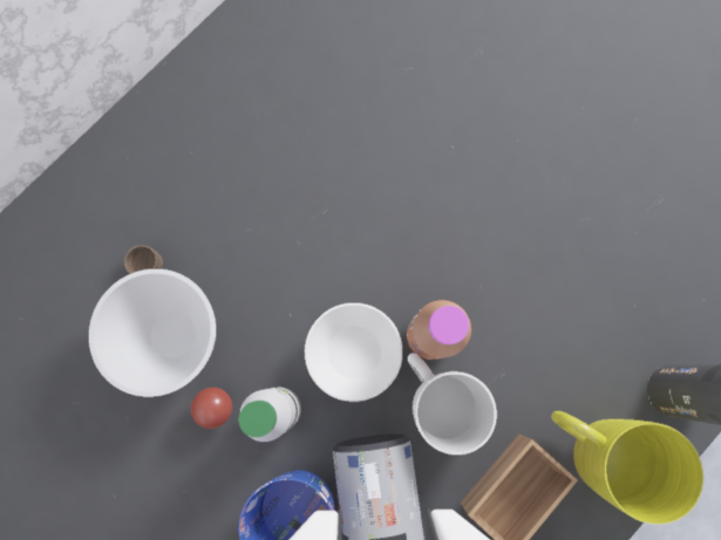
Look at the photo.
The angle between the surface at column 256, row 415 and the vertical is 90°.
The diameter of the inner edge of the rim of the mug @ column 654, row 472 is 80 millimetres.
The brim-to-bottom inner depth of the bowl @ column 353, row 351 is 31 millimetres.
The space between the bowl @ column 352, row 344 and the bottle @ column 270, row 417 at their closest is 27 millimetres.
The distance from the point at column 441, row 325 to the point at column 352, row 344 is 164 millimetres.
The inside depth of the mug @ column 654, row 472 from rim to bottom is 87 millimetres.
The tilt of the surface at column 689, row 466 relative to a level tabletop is 89°.
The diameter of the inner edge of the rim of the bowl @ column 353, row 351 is 92 millimetres.
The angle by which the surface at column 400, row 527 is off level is 27°.
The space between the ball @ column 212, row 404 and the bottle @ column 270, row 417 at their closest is 22 millimetres.
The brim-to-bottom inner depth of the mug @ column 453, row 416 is 75 millimetres.
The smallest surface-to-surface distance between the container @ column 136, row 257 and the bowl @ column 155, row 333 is 21 millimetres.
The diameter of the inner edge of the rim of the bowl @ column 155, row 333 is 112 millimetres.
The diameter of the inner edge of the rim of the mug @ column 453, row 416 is 68 millimetres.
